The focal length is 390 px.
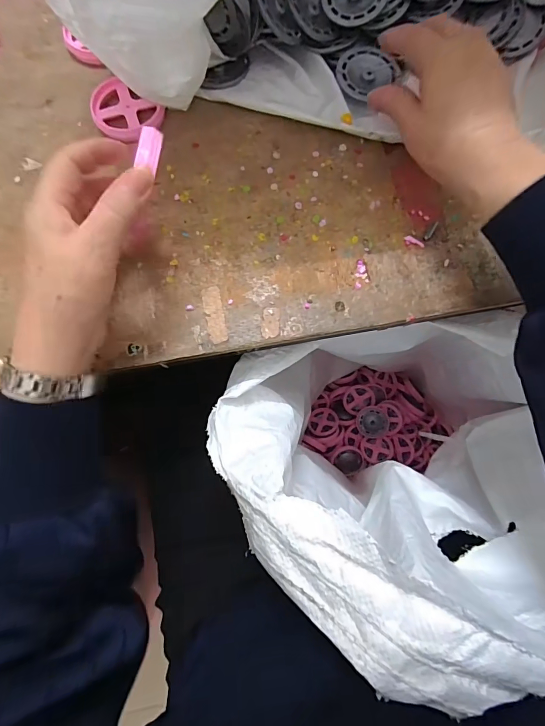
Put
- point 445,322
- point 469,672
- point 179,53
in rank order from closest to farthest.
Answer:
point 469,672 → point 179,53 → point 445,322

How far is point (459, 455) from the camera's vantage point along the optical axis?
0.52 meters

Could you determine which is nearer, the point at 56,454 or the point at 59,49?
the point at 56,454

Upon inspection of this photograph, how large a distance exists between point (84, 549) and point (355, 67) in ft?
1.45

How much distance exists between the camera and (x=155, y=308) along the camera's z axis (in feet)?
1.01

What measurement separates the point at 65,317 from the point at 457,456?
0.50 meters

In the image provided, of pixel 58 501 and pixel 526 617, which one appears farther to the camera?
pixel 526 617

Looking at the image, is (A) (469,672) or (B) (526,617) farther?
(B) (526,617)

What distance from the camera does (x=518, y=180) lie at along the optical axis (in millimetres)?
237

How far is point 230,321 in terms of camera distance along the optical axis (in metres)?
0.31

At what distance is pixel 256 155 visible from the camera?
34.5 centimetres

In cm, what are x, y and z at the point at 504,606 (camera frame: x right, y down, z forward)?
(18.1, 19.0, 30.5)

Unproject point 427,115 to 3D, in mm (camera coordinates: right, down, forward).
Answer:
(106, -169, 262)

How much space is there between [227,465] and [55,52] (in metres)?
0.43

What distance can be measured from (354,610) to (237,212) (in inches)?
11.92

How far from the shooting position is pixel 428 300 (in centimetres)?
31.1

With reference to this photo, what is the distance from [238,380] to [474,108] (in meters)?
0.26

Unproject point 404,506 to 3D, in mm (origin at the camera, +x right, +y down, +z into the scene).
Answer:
(115, 126, 340)

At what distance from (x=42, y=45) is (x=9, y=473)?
413mm

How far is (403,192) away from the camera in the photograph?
0.34 metres

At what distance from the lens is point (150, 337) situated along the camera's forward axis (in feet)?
0.98

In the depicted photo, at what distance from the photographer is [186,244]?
32.3 cm

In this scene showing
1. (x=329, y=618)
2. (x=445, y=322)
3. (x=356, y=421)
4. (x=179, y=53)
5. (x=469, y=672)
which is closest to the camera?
(x=469, y=672)
